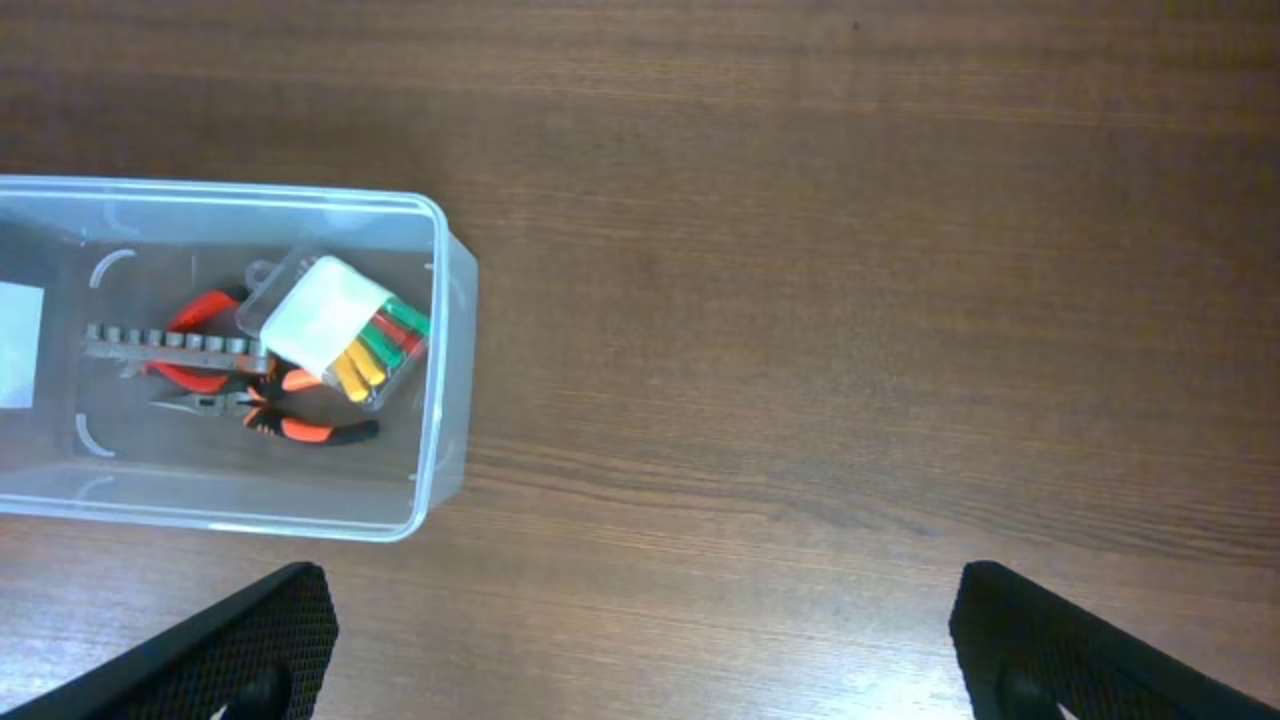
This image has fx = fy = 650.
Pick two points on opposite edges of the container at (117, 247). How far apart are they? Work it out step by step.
Actual size ≈ 18.9 cm
Edges: (224, 529), (241, 185)
Size in the image = √((241 - 224)² + (529 - 185)²) = 344 px
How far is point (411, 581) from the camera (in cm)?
43.5
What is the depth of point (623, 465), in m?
0.431
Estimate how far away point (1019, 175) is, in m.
0.427
